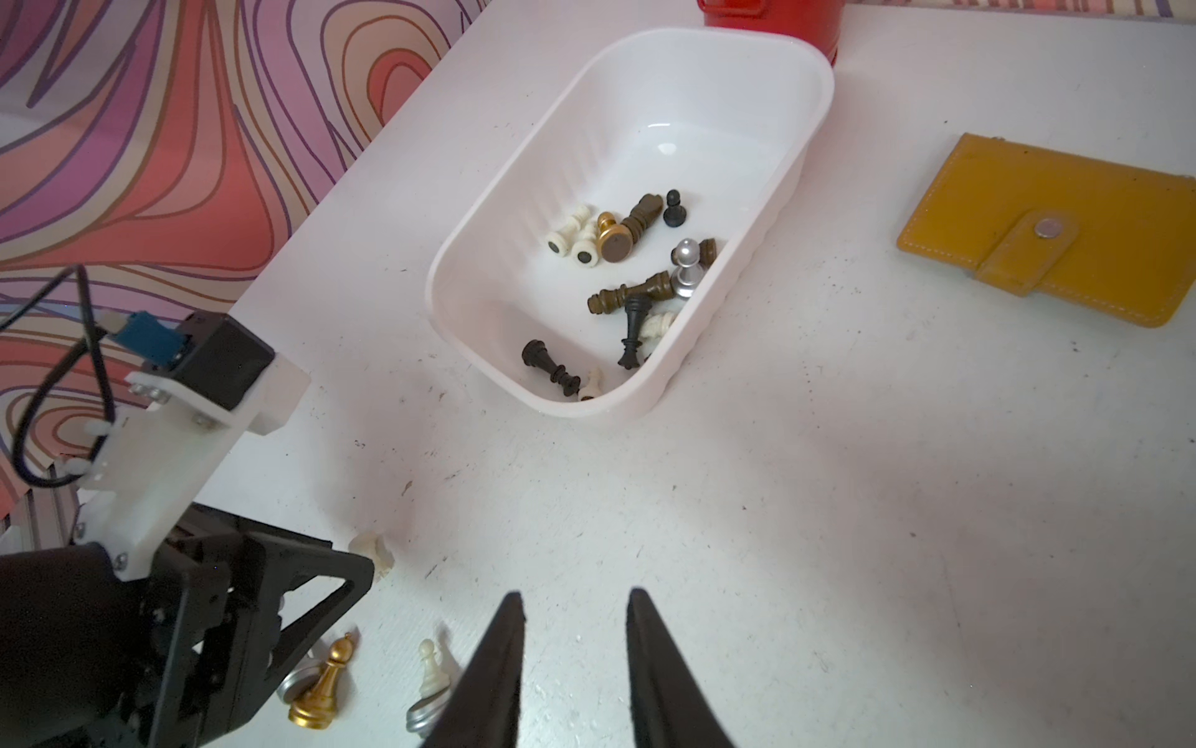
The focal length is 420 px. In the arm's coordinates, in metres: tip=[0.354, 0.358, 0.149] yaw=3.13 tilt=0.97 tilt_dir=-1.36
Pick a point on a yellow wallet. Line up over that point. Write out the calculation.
Yellow wallet: pixel (1049, 232)
Going straight down, the gripper lands at: (661, 606)
Offset right in the image ≈ 0.202 m
Offset up in the image ≈ 0.152 m
Image right, in the arm's axes = (cos(yaw), sin(yaw)) = (cos(3.13), sin(3.13)) = (-1.000, 0.012)
Image up, in the arm's axes = (-sin(yaw), cos(yaw)) = (-0.012, -1.000)
Move = offset right * image right + offset up * image up = 0.202 * (-1.000, 0.012) + 0.152 * (-0.012, -1.000) = (-0.204, -0.150) m
Goal = tip + move = (0.354, 0.358) + (-0.204, -0.150) = (0.150, 0.208) m
Length of the move = sqrt((-0.204)^2 + (-0.150)^2) = 0.253 m
Lined up to begin with (within 0.02 m)? 0.253 >= 0.02, so no
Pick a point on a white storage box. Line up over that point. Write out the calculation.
White storage box: pixel (697, 149)
Going straight down, the gripper lands at: (661, 606)
Offset right in the image ≈ 0.052 m
Offset up in the image ≈ 0.290 m
Image right, in the arm's axes = (cos(yaw), sin(yaw)) = (cos(3.13), sin(3.13)) = (-1.000, 0.012)
Image up, in the arm's axes = (-sin(yaw), cos(yaw)) = (-0.012, -1.000)
Move = offset right * image right + offset up * image up = 0.052 * (-1.000, 0.012) + 0.290 * (-0.012, -1.000) = (-0.055, -0.289) m
Goal = tip + move = (0.354, 0.358) + (-0.055, -0.289) = (0.299, 0.069) m
Length of the move = sqrt((-0.055)^2 + (-0.289)^2) = 0.294 m
Lined up to begin with (within 0.02 m)? 0.294 >= 0.02, so no
